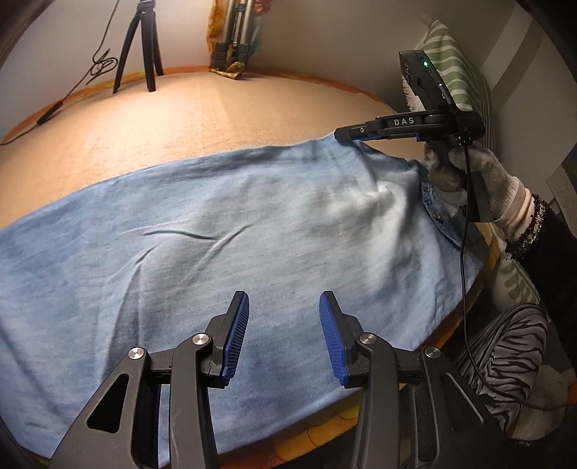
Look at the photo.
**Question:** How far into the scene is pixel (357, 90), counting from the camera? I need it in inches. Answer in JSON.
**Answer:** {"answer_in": 21.1}

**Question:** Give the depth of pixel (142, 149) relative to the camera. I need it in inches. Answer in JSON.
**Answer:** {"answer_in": 7.8}

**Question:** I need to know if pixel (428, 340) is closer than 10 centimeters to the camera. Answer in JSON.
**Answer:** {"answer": false}

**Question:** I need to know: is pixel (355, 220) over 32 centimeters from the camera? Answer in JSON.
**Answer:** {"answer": false}

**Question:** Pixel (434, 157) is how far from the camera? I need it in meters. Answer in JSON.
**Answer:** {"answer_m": 0.157}

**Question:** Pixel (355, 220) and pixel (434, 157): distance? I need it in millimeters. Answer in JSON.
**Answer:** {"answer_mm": 100}

